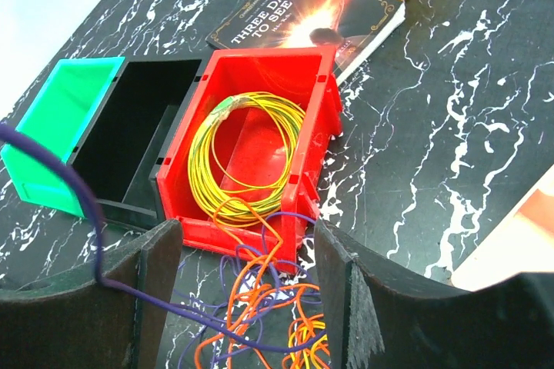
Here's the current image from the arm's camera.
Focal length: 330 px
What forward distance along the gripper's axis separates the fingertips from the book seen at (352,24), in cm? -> The book seen at (352,24) is 28.7 centimetres ahead.
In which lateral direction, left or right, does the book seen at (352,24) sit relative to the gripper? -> Right, I think.
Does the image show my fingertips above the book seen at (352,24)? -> No.
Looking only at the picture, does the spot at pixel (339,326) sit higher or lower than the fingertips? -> In the picture, the spot at pixel (339,326) appears lower than the fingertips.
